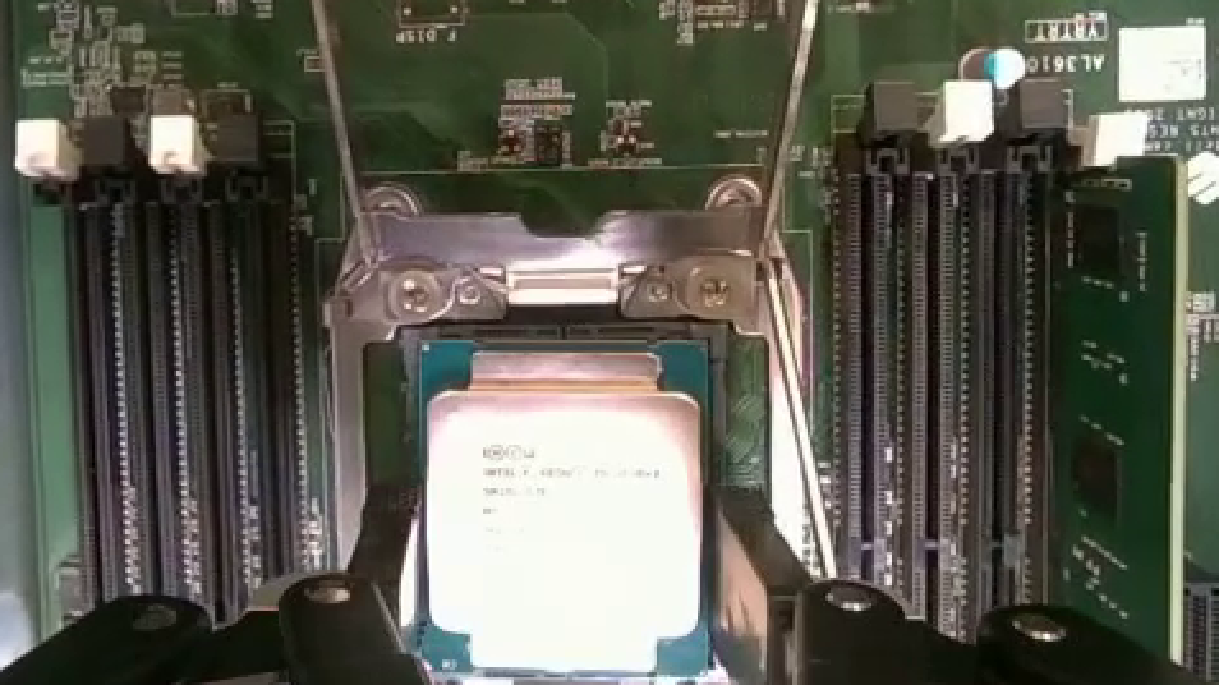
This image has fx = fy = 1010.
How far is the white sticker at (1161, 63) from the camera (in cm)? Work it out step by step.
Real span ~ 1.3 cm
Edge pixels: (1120, 63), (1204, 63)
Span in pixels = 1204 - 1120 = 84 px
Depth = focal length * real span / span in pixels = 1010 * 1.3 / 84 = 15.6 cm
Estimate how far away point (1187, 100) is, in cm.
15.7
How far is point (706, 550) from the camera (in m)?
0.150
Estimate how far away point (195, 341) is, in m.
0.165
